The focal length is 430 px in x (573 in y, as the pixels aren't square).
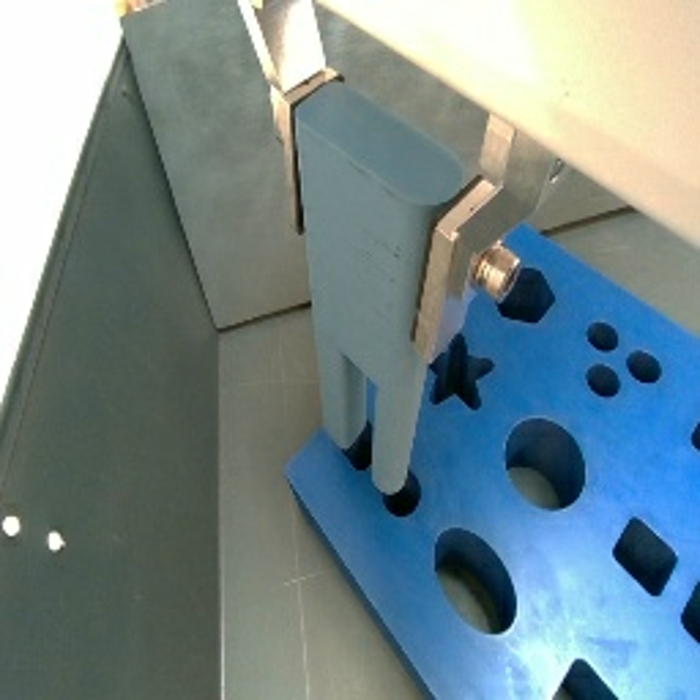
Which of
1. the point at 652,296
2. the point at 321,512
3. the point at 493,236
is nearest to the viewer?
the point at 493,236

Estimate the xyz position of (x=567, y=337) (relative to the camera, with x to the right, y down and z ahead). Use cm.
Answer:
(14.7, -0.7, 27.7)

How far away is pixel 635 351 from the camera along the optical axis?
10.49 inches

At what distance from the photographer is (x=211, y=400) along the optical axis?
34.7 cm

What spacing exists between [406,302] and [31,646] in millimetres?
182

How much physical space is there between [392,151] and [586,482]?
0.636 ft

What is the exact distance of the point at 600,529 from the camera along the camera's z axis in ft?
0.727

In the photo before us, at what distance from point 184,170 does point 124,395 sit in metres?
0.171

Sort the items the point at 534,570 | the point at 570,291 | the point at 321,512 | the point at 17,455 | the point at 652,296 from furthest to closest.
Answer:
the point at 652,296 > the point at 570,291 > the point at 321,512 > the point at 534,570 > the point at 17,455

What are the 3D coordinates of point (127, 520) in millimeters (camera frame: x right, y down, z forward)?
(-118, 69, 234)

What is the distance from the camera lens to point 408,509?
11.01 inches

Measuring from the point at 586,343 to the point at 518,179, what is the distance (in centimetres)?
21.4

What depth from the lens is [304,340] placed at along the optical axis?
0.372 metres

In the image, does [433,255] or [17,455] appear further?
[17,455]

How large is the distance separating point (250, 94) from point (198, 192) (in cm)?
7.6

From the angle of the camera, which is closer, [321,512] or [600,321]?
[321,512]

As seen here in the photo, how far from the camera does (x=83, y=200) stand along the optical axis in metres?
0.267

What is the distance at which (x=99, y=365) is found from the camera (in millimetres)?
246

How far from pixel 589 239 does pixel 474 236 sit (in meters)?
0.337

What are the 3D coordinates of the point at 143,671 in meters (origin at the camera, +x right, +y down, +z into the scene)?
(-0.101, 0.122, 0.216)

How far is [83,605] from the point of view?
0.646ft

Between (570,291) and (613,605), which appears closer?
(613,605)

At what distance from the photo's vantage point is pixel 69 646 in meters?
0.186
